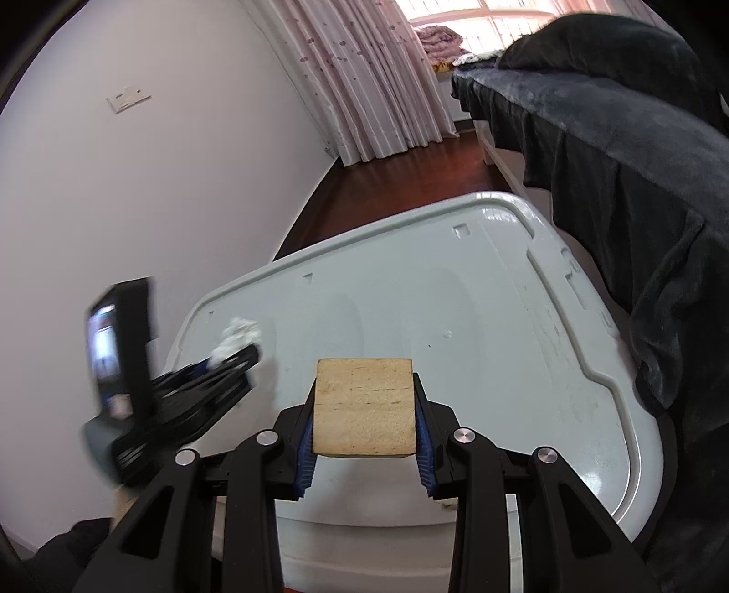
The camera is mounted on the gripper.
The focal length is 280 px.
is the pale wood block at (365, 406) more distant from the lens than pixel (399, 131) No.
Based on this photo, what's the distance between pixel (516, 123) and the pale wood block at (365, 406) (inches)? Roughly 21 inches.
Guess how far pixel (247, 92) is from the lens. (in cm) Roughly 96 centimetres.
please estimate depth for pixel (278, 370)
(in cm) Roughly 31 centimetres.
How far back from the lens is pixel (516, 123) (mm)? Roughly 359 millimetres.
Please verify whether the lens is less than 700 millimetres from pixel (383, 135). No.
